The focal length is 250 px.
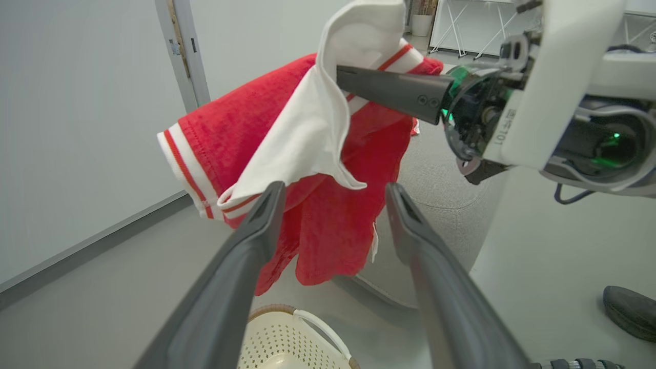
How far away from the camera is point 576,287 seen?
2.082 ft

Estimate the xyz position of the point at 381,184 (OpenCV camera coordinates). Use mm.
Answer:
(43, 6, 203)

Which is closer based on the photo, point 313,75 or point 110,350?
point 313,75

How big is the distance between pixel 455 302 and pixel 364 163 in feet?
0.458

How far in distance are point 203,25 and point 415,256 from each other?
32.38 inches

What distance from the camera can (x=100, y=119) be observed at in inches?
22.22

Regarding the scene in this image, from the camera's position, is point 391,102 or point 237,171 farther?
point 237,171

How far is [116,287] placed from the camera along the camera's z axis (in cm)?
60.6

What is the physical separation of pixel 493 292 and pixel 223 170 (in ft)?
2.412

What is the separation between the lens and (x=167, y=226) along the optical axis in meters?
0.779

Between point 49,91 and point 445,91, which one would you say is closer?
point 445,91

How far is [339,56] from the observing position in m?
0.140

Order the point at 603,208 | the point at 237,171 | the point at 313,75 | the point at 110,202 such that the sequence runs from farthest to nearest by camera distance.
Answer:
the point at 603,208 → the point at 110,202 → the point at 237,171 → the point at 313,75

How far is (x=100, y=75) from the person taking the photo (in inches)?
21.09

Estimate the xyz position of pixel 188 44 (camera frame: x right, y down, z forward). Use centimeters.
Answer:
(-37.6, -35.7, 66.1)

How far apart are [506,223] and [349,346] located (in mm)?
658

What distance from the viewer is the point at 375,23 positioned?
0.419ft

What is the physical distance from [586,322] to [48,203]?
4.226 feet

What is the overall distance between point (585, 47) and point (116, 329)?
81.0 cm

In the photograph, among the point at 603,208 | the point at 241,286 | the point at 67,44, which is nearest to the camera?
the point at 241,286

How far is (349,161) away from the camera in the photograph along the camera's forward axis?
0.194 metres

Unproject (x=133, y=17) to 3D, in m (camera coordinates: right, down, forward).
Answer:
(-0.443, -0.365, 0.545)

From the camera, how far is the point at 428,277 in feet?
0.232
